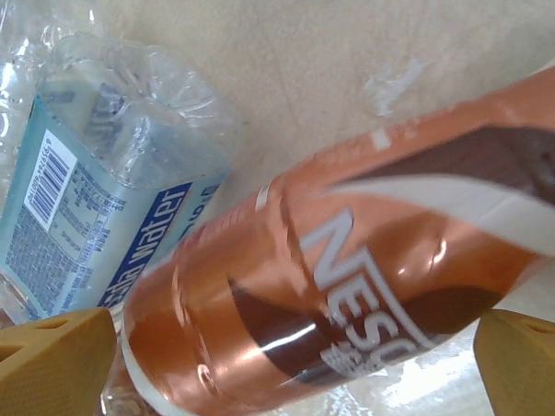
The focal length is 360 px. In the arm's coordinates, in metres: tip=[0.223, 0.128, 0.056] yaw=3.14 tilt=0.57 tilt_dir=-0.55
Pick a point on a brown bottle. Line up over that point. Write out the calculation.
Brown bottle: pixel (373, 250)
Spot straight below the gripper: (294, 326)
Error right in the picture ≈ 0.023 m
Error up in the picture ≈ 0.028 m
Picture right, in the arm's axes = (cos(yaw), sin(yaw)) = (cos(3.14), sin(3.14)) = (-1.000, 0.002)
Picture up, in the arm's axes = (-sin(yaw), cos(yaw)) = (-0.002, -1.000)
Move = error right × picture right + error up × picture up = 0.023 × (-1.000, 0.002) + 0.028 × (-0.002, -1.000) = (-0.023, -0.028) m
New position = tip + move = (0.223, 0.128) + (-0.023, -0.028) = (0.200, 0.100) m
Length of the move = √((-0.023)² + (-0.028)²) = 0.036 m
Lined up to begin with (within 0.02 m)? 0.036 ≥ 0.02, so no
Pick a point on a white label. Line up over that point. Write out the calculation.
White label: pixel (56, 161)
Spot straight below the gripper: (294, 326)
Error right in the picture ≈ -0.077 m
Error up in the picture ≈ 0.041 m
Picture right, in the arm's axes = (cos(yaw), sin(yaw)) = (cos(3.14), sin(3.14)) = (-1.000, 0.002)
Picture up, in the arm's axes = (-sin(yaw), cos(yaw)) = (-0.002, -1.000)
Move = error right × picture right + error up × picture up = -0.077 × (-1.000, 0.002) + 0.041 × (-0.002, -1.000) = (0.077, -0.041) m
New position = tip + move = (0.223, 0.128) + (0.077, -0.041) = (0.300, 0.087) m
Length of the move = √(0.077² + (-0.041)²) = 0.087 m
Lined up to begin with (within 0.02 m)? 0.087 ≥ 0.02, so no
